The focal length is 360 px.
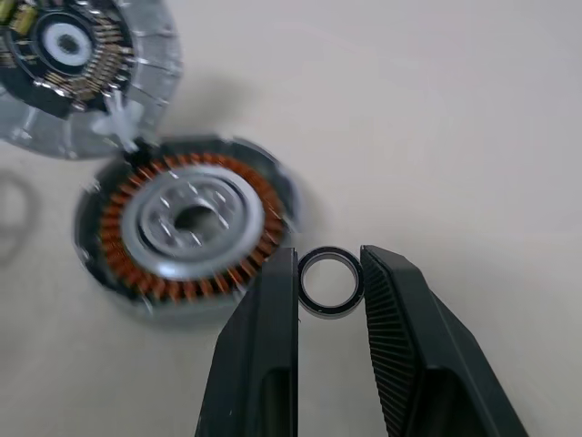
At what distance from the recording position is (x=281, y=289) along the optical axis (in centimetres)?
7.5

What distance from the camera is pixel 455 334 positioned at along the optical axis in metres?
0.065

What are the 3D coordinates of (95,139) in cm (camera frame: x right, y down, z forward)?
(-8.2, -3.4, 15.3)

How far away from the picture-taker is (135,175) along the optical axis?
0.537 feet

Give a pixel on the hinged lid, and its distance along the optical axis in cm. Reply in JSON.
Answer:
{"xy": [86, 64], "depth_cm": 14.8}

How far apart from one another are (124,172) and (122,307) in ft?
0.196

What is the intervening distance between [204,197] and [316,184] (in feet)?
0.200

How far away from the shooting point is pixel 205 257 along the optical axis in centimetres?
14.2

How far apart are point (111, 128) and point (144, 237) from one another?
52 mm

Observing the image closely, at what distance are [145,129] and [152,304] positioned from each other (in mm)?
81

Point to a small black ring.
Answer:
(329, 281)

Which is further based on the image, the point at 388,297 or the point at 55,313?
the point at 55,313

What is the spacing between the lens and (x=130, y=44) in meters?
0.156

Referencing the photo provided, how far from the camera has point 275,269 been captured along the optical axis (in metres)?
0.083

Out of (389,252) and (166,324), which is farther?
(166,324)

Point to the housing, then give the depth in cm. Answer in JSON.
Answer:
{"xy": [186, 228], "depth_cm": 15.0}

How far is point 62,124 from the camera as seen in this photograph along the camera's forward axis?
144 mm

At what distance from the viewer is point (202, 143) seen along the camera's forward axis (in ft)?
0.571

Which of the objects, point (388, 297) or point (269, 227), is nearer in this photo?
point (388, 297)

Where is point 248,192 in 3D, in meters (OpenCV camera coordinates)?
(-0.017, -0.012, 0.160)
